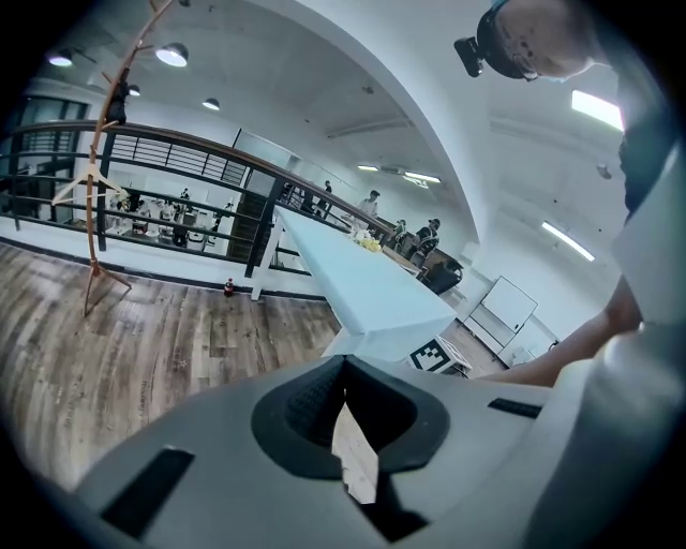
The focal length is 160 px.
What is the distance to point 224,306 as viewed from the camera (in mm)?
1003

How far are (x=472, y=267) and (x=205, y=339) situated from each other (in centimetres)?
529.1

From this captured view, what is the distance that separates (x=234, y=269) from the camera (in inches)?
49.51

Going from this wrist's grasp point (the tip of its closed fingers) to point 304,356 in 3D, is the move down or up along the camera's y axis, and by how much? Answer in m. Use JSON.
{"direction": "down", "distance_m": 0.486}

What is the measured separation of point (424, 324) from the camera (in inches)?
21.95

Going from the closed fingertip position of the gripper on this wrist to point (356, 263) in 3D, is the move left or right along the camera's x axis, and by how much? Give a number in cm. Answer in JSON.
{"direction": "right", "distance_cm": 5.6}

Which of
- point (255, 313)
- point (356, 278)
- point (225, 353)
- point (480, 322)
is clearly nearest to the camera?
point (356, 278)

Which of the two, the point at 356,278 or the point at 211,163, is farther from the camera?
the point at 211,163

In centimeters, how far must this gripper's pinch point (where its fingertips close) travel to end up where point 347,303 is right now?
26.1

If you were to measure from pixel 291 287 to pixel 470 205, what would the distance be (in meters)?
3.049

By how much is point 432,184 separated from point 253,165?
5201mm

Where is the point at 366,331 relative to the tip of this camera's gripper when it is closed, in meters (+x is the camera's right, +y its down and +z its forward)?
(0.041, 0.058, 0.207)

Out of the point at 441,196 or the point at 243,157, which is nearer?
the point at 243,157

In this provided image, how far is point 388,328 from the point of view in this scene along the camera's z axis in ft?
1.219

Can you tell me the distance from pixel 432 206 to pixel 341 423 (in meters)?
5.823

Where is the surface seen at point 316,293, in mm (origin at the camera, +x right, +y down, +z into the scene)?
(-257, 164, 1629)

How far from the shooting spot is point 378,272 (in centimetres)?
78.5

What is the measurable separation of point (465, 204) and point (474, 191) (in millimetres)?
273

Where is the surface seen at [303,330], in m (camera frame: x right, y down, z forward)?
(-0.298, 0.420, 1.216)

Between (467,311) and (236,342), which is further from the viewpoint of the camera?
(467,311)

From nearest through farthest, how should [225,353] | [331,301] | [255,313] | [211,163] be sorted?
[331,301] < [225,353] < [255,313] < [211,163]

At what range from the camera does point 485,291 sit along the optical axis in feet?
11.181

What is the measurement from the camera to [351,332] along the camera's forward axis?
0.331 metres

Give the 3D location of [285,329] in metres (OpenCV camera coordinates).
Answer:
(-0.417, 0.390, 1.135)

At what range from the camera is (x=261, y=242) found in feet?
3.792

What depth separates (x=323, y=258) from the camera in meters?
0.549

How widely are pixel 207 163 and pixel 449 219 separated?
329.34 inches
